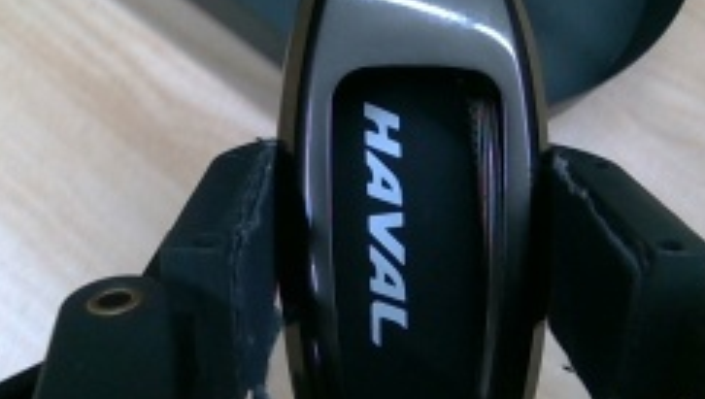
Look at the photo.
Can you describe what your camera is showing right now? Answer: A glossy dark object with silver-grey trim and white lettering sits between two dark gripper fingers, above a pale wood-grain surface with a dark rounded object behind it.
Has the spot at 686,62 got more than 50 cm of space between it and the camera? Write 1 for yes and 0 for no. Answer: 0
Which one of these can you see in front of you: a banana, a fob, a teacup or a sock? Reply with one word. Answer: Fob
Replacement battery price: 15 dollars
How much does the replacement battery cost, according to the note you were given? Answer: 15 dollars
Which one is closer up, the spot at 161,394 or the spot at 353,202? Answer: spot at 161,394
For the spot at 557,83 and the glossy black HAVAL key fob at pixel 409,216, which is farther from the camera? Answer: spot at 557,83
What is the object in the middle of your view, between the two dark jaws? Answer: A HAVAL key fob
